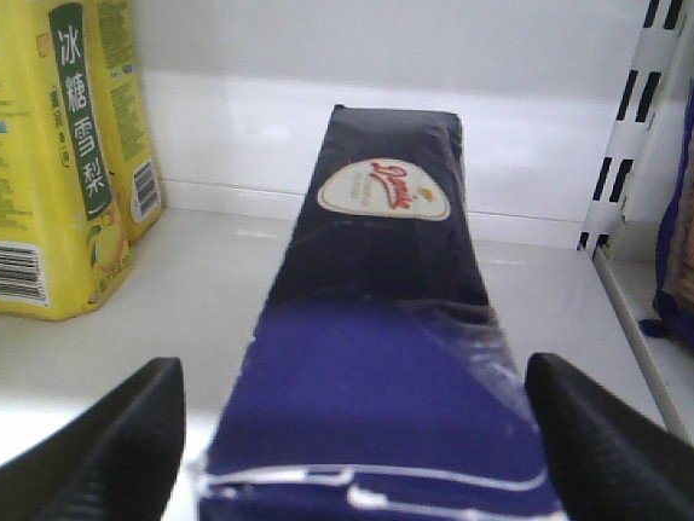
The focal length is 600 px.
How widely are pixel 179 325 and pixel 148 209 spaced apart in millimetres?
100

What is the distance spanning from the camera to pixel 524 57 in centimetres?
31.8

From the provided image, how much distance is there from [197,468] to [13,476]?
0.026m

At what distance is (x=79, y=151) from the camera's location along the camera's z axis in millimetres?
267

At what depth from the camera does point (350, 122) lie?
17.9 centimetres

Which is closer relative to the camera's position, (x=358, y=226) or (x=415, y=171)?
(x=358, y=226)

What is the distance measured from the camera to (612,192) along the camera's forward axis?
0.355m

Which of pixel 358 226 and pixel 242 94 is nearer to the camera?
pixel 358 226

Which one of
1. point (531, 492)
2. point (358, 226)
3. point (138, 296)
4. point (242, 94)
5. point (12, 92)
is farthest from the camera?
point (242, 94)

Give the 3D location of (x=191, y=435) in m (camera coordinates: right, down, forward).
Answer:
(-0.060, 0.068, 0.232)

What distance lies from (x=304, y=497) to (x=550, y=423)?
55mm

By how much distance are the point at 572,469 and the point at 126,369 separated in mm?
211

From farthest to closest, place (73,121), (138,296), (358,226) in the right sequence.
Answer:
(138,296), (73,121), (358,226)

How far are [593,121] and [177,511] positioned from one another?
28.3 centimetres

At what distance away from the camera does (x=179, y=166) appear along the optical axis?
1.248 feet

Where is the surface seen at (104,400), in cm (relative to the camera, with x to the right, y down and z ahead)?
(-3.9, 2.3, 9.7)

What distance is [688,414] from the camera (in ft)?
0.817

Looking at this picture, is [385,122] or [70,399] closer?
[385,122]

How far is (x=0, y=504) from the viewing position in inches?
2.72

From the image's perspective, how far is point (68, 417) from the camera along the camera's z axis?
237mm

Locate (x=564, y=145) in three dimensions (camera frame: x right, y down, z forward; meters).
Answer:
(0.124, -0.066, 0.341)

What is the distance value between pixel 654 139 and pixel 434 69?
0.127m

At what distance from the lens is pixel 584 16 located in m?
0.304
